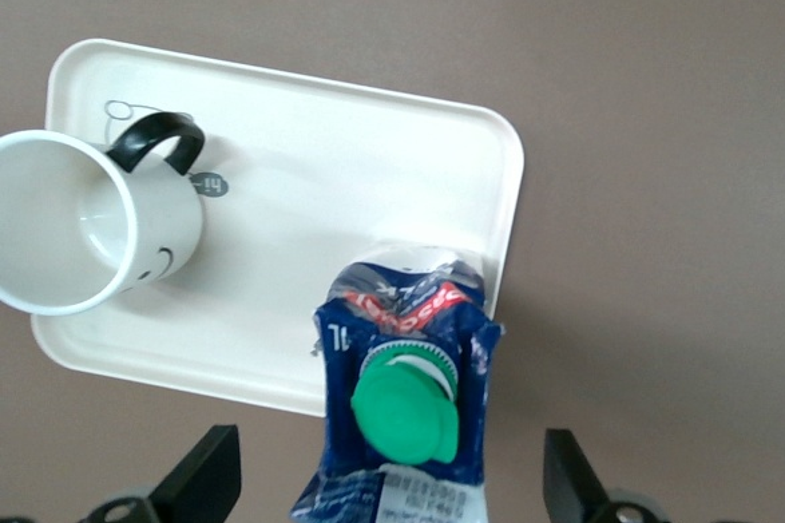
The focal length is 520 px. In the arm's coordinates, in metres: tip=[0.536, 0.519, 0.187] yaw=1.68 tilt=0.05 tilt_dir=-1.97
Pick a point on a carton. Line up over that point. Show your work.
Carton: pixel (408, 400)
Spot straight below the gripper: (397, 441)
Gap right in the image: about 0.005 m
Gap up in the image: about 0.016 m
Image right, in the arm's axes = (cos(yaw), sin(yaw)) = (cos(1.68), sin(1.68)) = (-0.109, 0.994)
Image up, in the arm's axes = (-sin(yaw), cos(yaw)) = (-0.994, -0.109)
Move = gap right * image right + gap up * image up = 0.005 * (-0.109, 0.994) + 0.016 * (-0.994, -0.109) = (-0.016, 0.003) m
Target = tip + move = (0.536, 0.519) + (-0.016, 0.003) = (0.520, 0.522) m
Length of the move = sqrt((-0.016)^2 + 0.003^2) = 0.016 m
Lined up to begin with (within 0.02 m)? 0.016 < 0.02, so yes
